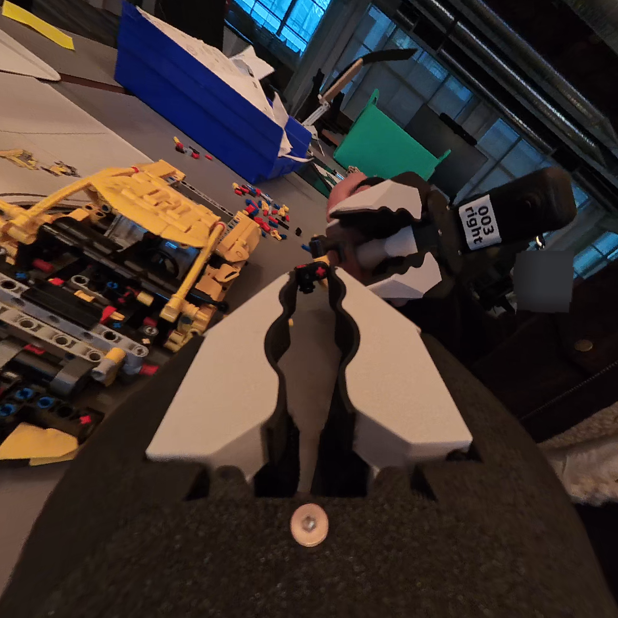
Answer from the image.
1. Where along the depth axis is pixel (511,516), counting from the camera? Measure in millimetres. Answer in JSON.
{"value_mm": 54}
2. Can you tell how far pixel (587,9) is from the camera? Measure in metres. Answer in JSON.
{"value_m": 2.516}
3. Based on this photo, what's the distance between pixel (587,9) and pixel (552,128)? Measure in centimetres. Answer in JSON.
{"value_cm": 276.0}
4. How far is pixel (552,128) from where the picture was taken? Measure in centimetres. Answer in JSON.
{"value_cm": 480.5}
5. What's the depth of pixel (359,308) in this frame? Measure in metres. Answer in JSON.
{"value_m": 0.106}
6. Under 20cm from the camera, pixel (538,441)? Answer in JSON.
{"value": false}
